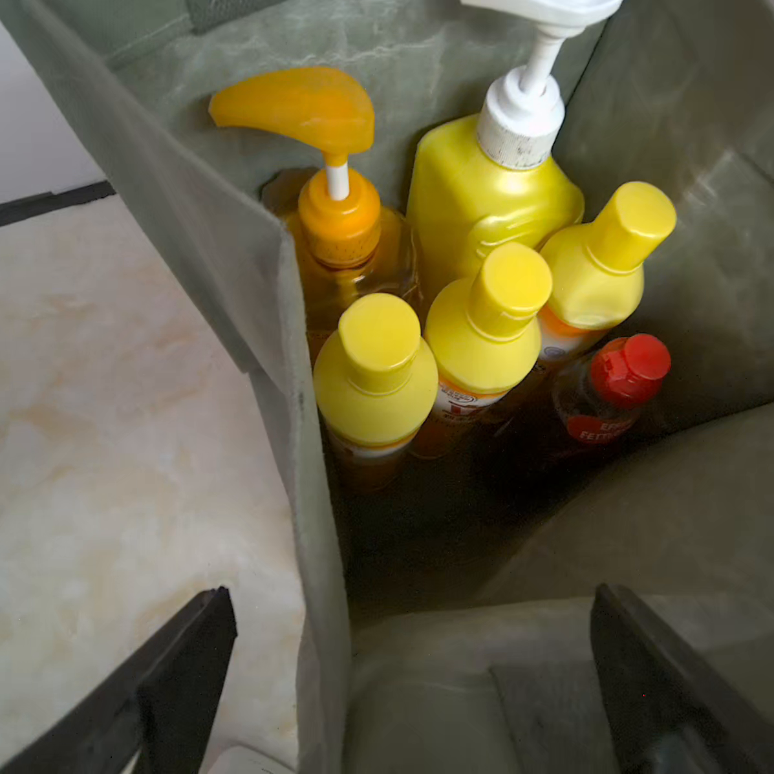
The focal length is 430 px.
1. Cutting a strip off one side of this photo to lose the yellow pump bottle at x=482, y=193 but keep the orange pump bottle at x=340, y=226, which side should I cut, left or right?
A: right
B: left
A
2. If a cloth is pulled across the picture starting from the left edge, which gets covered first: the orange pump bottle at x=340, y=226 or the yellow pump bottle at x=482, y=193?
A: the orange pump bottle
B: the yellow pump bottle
A
